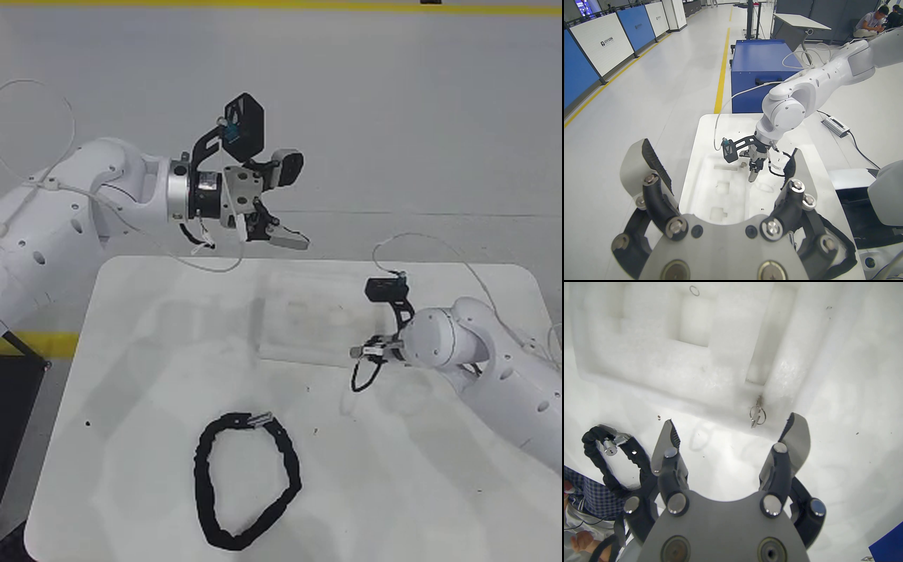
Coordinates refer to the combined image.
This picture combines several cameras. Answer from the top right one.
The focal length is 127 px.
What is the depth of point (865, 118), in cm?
152.4
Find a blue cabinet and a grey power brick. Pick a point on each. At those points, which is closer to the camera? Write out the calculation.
Blue cabinet: pixel (760, 61), depth ≈ 74.5 cm
Grey power brick: pixel (835, 127), depth ≈ 137.1 cm
Compare the depths: 74.5 < 137.1
Closer to the camera: blue cabinet
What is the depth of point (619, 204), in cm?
103.8
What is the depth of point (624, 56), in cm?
295.8
